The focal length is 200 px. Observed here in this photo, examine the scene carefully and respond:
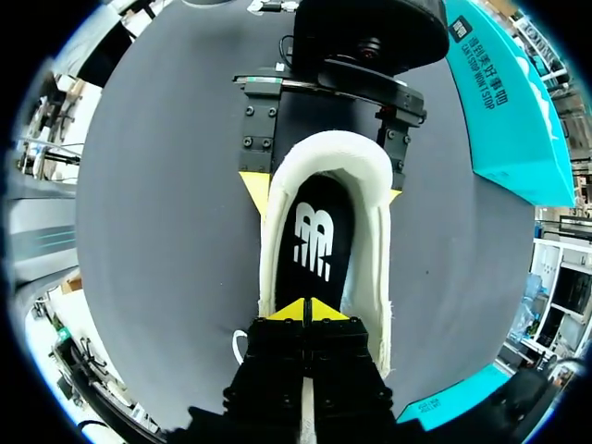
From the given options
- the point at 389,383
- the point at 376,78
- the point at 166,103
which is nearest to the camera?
the point at 376,78

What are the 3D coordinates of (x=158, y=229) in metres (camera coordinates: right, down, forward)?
(-0.167, 0.002, 0.169)

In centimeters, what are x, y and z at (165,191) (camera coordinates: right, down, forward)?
(-15.6, -3.9, 16.7)

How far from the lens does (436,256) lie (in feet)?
0.630

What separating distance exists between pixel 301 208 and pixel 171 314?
0.206m

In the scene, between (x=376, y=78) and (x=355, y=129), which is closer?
(x=376, y=78)

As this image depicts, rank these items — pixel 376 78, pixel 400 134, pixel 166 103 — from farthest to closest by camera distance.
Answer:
1. pixel 166 103
2. pixel 400 134
3. pixel 376 78

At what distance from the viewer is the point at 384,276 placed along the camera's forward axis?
0.102 metres

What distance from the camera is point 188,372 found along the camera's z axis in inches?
7.32

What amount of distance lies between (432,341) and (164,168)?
413mm

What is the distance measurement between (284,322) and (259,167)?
8.9 centimetres

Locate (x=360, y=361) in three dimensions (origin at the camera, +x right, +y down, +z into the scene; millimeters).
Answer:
(20, 53, 62)

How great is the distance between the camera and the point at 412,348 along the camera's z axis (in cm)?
20.2

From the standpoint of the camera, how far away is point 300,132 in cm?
17.2

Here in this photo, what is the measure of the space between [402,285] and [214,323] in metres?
0.216

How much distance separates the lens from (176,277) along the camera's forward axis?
0.175m

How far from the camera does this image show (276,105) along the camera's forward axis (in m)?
0.101

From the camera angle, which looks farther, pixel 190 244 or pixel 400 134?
pixel 190 244

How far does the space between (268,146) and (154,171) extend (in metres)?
0.162

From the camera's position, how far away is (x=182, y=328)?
0.180 metres

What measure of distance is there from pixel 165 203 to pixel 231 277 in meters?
0.110

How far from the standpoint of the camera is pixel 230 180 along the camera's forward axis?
0.171m

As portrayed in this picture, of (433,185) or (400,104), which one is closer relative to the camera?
(400,104)
